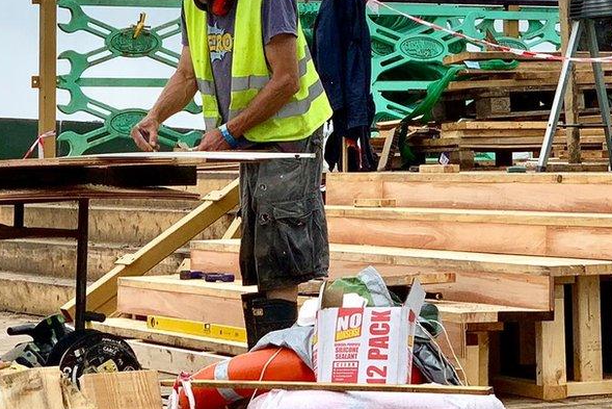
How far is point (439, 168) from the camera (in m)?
10.727
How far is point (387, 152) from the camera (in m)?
12.625
